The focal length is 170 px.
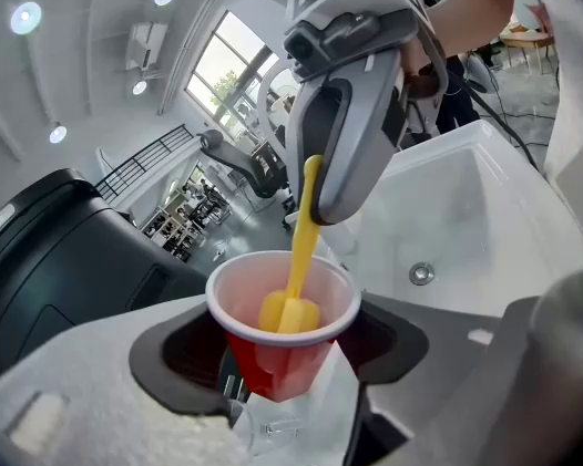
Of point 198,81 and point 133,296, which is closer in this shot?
point 133,296

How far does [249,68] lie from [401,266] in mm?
5517

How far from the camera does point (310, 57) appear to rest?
78mm

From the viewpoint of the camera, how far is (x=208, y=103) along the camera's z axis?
418.6 cm

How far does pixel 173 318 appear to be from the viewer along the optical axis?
0.06 metres

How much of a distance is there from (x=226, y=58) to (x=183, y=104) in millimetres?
2268

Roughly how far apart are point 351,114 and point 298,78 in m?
0.08

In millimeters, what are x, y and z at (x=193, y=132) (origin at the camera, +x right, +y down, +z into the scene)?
(-3564, -3598, 4801)

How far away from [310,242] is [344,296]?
0.04 meters

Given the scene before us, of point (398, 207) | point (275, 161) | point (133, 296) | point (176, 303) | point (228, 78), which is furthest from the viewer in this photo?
point (228, 78)

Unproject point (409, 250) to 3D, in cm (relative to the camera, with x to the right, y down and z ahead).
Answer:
(30.5, 5.3, 39.3)

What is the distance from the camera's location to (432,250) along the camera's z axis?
1.156 ft

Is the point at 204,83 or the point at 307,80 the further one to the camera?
the point at 204,83

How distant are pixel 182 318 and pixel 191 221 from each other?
545.8 centimetres

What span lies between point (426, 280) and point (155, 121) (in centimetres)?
702.9

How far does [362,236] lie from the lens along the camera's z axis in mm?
363

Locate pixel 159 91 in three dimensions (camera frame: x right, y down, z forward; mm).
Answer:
(-4333, -4523, 3306)

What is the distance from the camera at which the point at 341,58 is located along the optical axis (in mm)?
70

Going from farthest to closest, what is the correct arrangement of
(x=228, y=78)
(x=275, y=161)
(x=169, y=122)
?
(x=169, y=122) → (x=228, y=78) → (x=275, y=161)

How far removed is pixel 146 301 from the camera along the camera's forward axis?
267 mm

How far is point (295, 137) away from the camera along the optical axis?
11.1 cm

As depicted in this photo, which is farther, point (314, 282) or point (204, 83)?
point (204, 83)

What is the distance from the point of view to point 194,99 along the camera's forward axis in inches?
158.47
